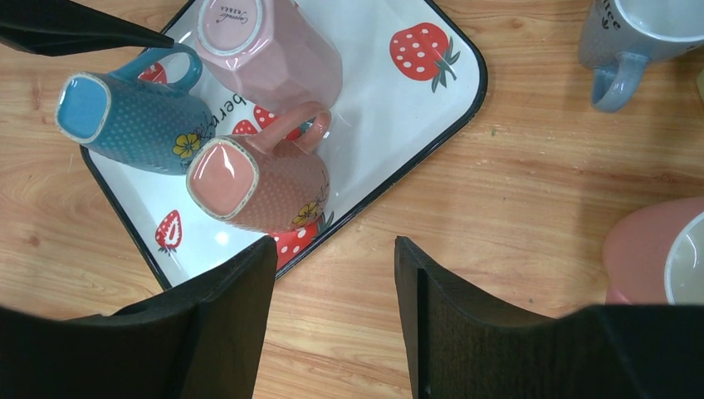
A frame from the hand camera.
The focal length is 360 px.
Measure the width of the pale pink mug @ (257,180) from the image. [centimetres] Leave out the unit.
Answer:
10
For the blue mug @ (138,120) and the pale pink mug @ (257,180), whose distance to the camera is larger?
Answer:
blue mug
